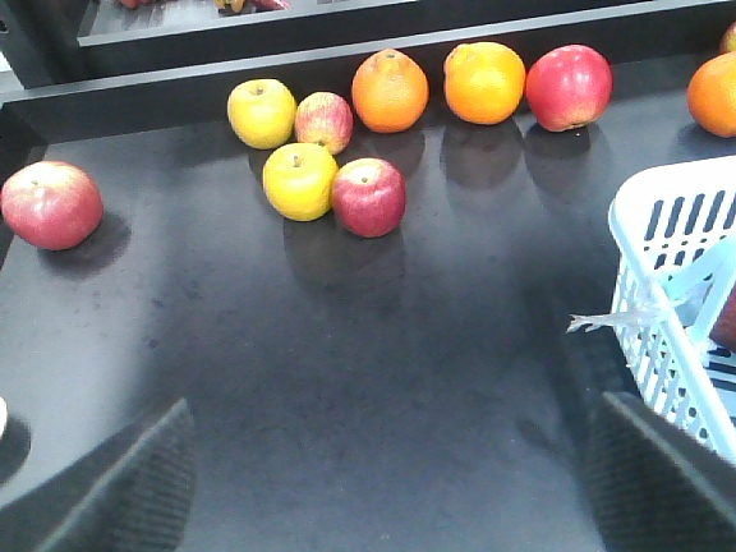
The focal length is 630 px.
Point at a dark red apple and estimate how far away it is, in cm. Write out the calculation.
Position in the image: (49, 198)
Edges: (51, 161), (51, 249)
Size in the image = 249 - 161 = 88 px
True size ≈ 8.8 cm
Depth = focal length × true size / size in the image = 630 × 8.8 / 88 = 63.0 cm
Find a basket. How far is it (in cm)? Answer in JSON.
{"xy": [699, 222], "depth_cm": 50.9}
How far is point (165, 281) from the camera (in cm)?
63.6
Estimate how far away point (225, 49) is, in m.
0.838
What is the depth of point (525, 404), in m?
0.520
